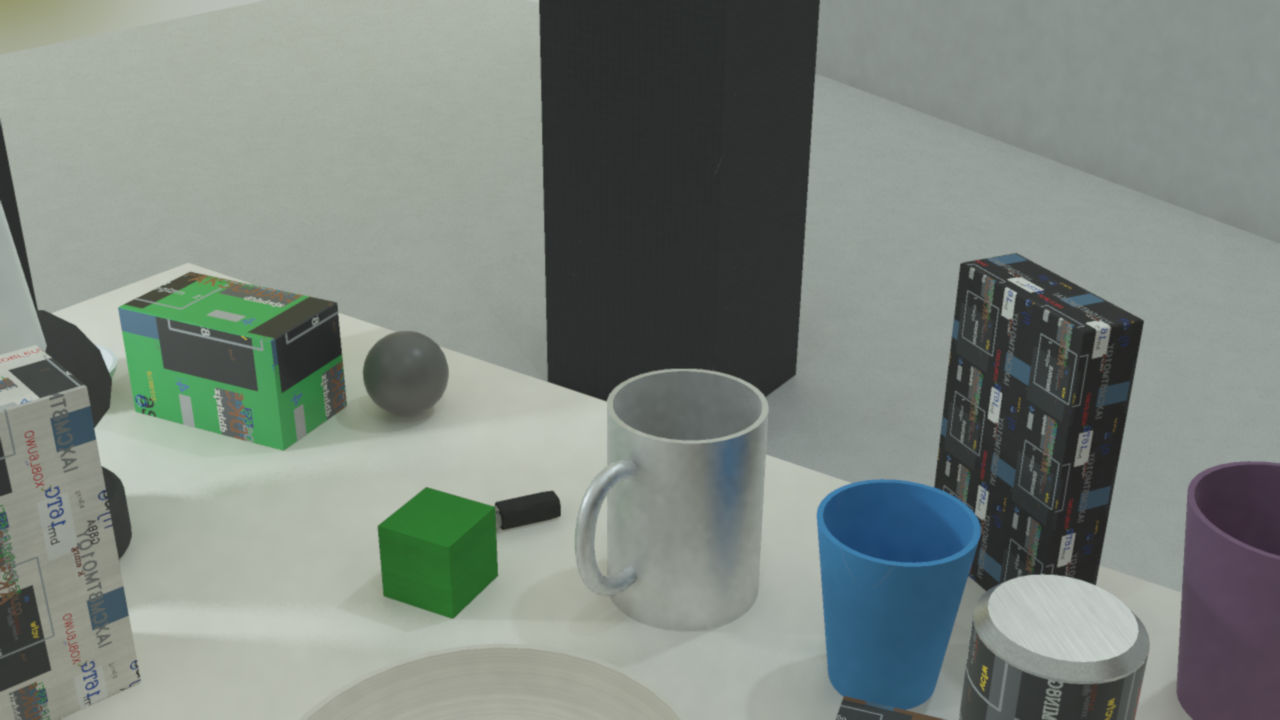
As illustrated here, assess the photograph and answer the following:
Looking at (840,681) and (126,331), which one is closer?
(840,681)

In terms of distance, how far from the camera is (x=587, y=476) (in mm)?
857

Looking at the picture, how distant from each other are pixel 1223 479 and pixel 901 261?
106.77 inches

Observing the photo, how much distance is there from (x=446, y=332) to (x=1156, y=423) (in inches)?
56.47

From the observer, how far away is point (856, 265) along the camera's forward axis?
3304 millimetres

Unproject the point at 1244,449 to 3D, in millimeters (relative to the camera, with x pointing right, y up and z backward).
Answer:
(1097, -162, -2508)

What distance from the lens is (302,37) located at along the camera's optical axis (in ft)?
17.834

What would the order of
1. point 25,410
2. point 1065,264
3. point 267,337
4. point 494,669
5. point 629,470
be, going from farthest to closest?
1. point 1065,264
2. point 267,337
3. point 629,470
4. point 494,669
5. point 25,410

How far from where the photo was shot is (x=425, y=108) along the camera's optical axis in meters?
4.521

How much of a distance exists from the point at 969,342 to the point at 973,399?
0.031 m

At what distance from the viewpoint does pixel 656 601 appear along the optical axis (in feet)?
2.334

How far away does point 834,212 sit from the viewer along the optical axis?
3.643 meters

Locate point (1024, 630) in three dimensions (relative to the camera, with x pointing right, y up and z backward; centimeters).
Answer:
(11.7, -8.3, -42.2)

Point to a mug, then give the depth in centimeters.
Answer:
(679, 499), 68.2 centimeters

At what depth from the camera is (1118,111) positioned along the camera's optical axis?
12.530 feet

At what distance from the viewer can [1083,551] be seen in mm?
705

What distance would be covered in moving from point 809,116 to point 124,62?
11.169 ft

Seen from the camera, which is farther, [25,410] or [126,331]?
[126,331]
